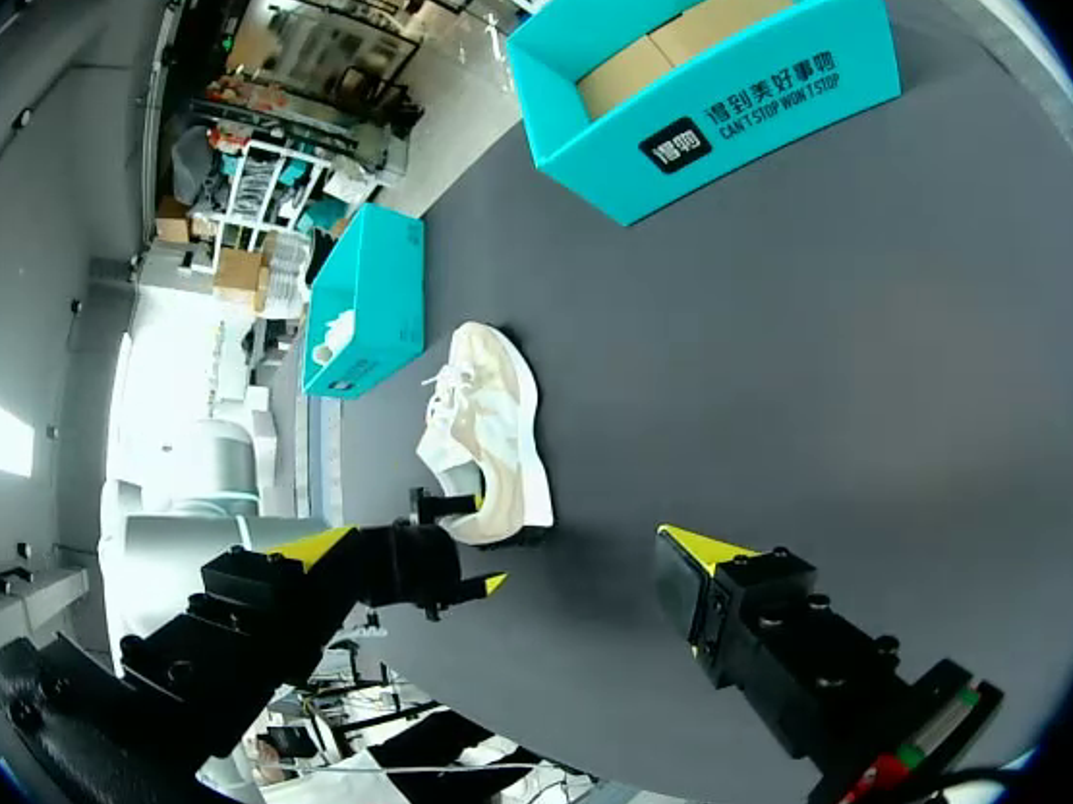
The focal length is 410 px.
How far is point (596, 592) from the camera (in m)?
0.389
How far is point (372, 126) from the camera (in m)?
2.908
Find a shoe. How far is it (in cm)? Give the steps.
Position in the image: (493, 420)
Endpoints: (420, 440), (533, 425)
Span in the image = √((533 − 420)² + (440 − 425)²) = 114 px
Physical span ≈ 13.1 cm
Distance from the camera = focal length × physical span / span in the image = 410 × 13.1 / 114 = 47.1 cm
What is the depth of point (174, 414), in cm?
336.7
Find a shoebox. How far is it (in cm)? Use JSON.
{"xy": [696, 124], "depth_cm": 26.6}
